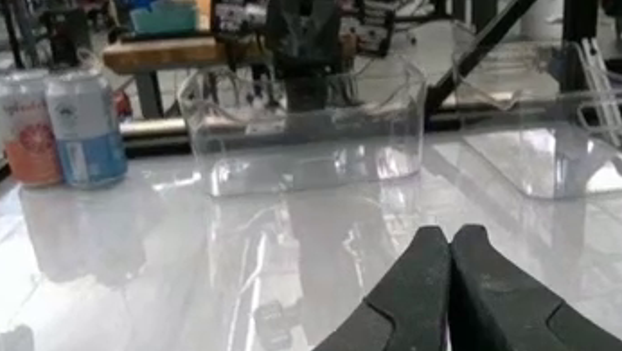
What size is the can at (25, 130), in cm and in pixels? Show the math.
Real size ≈ 12.9 cm
Edges: (17, 72), (34, 186)
Size in pixels = sqrt((34 - 17)^2 + (186 - 72)^2) = 115 px
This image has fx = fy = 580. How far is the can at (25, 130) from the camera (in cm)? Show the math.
Depth = focal length * real size / size in pixels = 580 * 12.9 / 115 = 65.1 cm
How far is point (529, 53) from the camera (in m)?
0.785
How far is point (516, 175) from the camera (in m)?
0.618
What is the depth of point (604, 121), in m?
0.580
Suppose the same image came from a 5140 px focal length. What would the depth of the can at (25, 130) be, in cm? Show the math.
Depth = focal length * real size / size in pixels = 5140 * 12.9 / 115 = 576.6 cm
